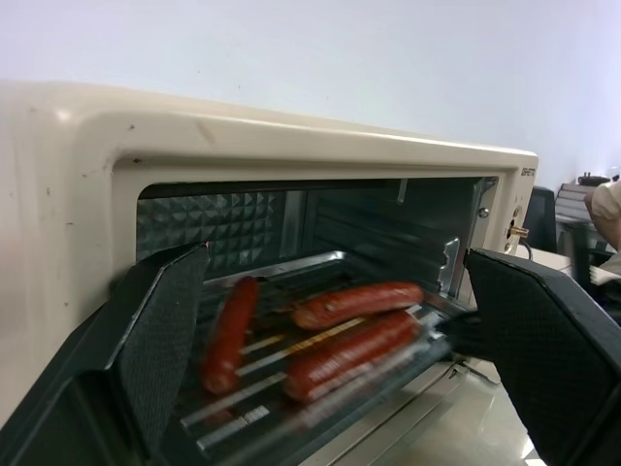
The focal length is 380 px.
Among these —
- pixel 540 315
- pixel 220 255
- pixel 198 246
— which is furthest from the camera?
pixel 220 255

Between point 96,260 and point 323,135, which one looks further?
point 323,135

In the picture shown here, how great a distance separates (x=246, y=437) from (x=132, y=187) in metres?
0.130

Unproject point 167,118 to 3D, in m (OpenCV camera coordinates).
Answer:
(-0.034, -0.028, 0.091)

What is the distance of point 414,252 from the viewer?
0.342 m

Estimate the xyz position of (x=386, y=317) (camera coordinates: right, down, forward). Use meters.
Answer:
(0.053, 0.058, 0.267)

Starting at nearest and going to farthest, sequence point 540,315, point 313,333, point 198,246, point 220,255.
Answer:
point 540,315, point 198,246, point 313,333, point 220,255

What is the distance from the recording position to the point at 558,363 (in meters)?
0.065

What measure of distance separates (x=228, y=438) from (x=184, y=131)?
13.4 cm

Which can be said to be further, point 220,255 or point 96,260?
point 220,255

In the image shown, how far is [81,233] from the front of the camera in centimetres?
8.0

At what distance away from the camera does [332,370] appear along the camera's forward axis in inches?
8.35

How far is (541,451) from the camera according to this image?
0.069 meters

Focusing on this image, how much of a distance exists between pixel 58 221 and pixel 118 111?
27 mm

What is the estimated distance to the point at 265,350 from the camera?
0.756ft

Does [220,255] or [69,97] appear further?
[220,255]

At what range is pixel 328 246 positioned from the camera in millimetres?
434

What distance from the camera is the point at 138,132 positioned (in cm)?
8.8

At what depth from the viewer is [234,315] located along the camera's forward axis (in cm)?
24.4

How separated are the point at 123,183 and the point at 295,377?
15.1cm

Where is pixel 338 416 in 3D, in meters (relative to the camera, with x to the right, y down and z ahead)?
(0.014, 0.090, 0.188)

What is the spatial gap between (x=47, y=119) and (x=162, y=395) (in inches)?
2.41

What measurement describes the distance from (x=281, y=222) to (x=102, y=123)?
334 millimetres
